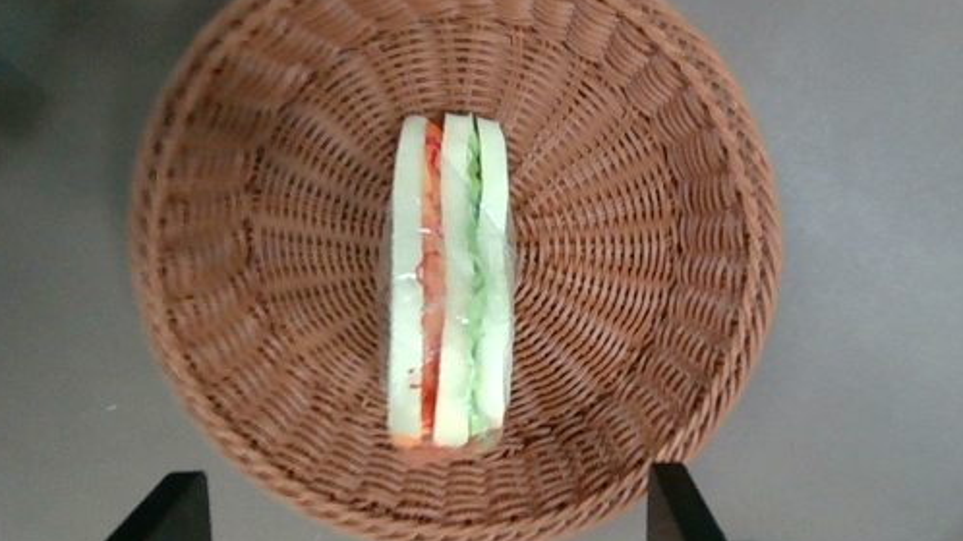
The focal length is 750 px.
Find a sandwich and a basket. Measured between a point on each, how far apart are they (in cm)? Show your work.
Sandwich: at (447, 286), depth ≈ 30.3 cm
Basket: at (660, 232), depth ≈ 38.0 cm
Offset in the image plane ≈ 10.0 cm
Depth offset = 38.0 - 30.3 = 7.7 cm
Total distance = sqrt(offset in the image plane^2 + depth offset^2) = sqrt(10.0^2 + 7.7^2) = 12.6 cm
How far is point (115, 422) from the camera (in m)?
0.412
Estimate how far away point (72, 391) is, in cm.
40.8
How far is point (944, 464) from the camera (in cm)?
42.7
